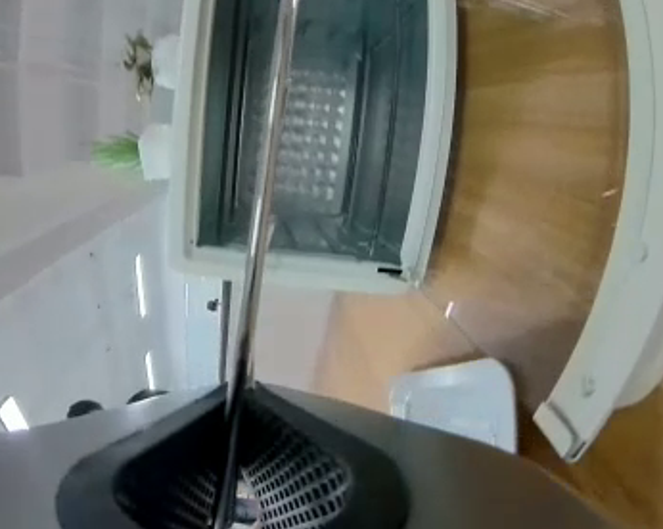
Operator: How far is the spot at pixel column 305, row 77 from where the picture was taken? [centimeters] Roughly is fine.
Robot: Close to 43 cm.
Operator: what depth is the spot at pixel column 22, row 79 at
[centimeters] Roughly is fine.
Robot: It's 149 cm away.
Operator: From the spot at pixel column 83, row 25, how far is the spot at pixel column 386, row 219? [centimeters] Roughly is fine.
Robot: Around 463 cm.
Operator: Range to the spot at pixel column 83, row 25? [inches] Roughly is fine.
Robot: Approximately 82 in.
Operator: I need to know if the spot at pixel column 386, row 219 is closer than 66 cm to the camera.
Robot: yes
